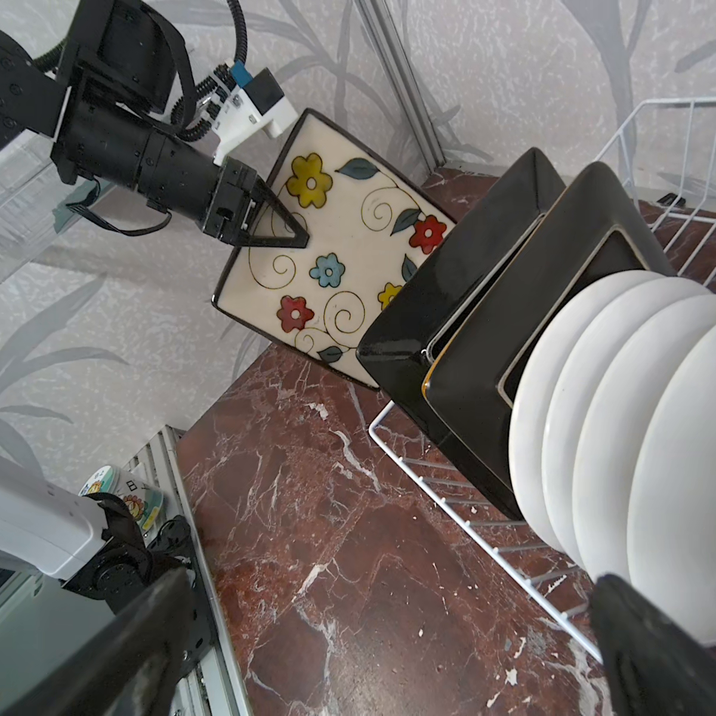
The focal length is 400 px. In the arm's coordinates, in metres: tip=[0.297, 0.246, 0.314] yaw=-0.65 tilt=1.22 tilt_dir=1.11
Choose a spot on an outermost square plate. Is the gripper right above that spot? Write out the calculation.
Outermost square plate: at (310, 296)
Where the gripper would land: (569, 685)
Offset right in the picture ≈ -0.159 m
Offset up in the picture ≈ 0.320 m
Picture right, in the arm's axes = (cos(yaw), sin(yaw)) = (cos(-0.65), sin(-0.65)) = (0.796, -0.605)
Picture up, in the arm's axes = (-sin(yaw), cos(yaw)) = (0.605, 0.796)
Move = offset right × picture right + offset up × picture up = -0.159 × (0.796, -0.605) + 0.320 × (0.605, 0.796) = (0.067, 0.351) m
New position = tip + move = (0.297, 0.246) + (0.067, 0.351) = (0.364, 0.597) m
Length of the move = √(0.067² + 0.351²) = 0.357 m
Lined up (within 0.02 m)? 0.357 ≥ 0.02, so no
